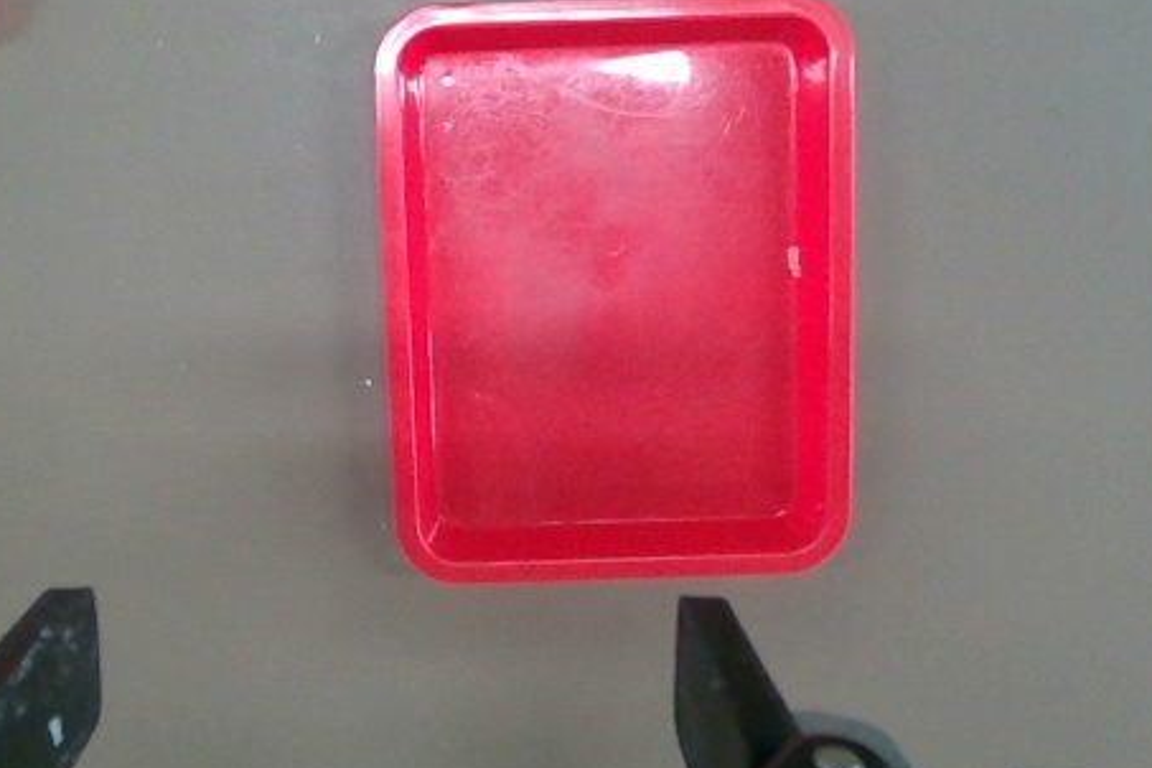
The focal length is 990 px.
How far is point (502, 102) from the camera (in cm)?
57.4
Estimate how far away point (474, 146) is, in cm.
57.7
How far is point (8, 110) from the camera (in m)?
0.581
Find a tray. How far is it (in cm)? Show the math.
Position in the image: (614, 283)
Opposite edges: (611, 0), (634, 577)
Apparent span = √((634 − 611)² + (577 − 0)²) = 577 px
True span ≈ 33.3 cm
Distance from the camera = focal length × true span / apparent span = 990 × 33.3 / 577 = 57.1 cm
